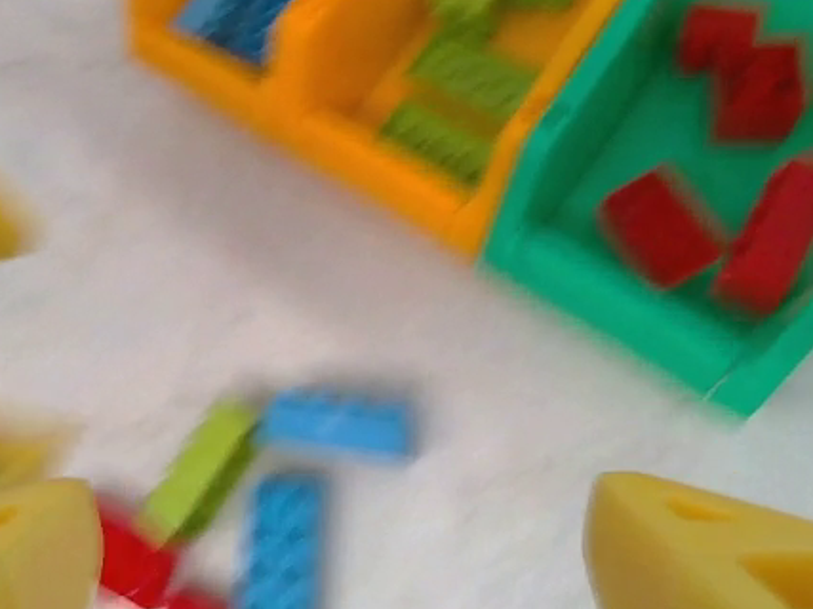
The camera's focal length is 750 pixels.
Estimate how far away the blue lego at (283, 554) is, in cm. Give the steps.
Physical size ≈ 3.3 cm
Edge pixels: (247, 553), (321, 557)
Size in pixels = √((321 - 247)² + (557 - 553)²) = 74 px
Depth = focal length · physical size / size in pixels = 750 · 3.3 / 74 = 33.4 cm
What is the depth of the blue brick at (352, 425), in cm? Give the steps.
Physical size ≈ 6.8 cm
Edge pixels: (262, 417), (412, 431)
Size in pixels = √((412 - 262)² + (431 - 417)²) = 151 px
Depth = focal length · physical size / size in pixels = 750 · 6.8 / 151 = 33.8 cm
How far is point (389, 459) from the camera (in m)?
0.314
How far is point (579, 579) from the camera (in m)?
0.305
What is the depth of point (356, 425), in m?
0.322
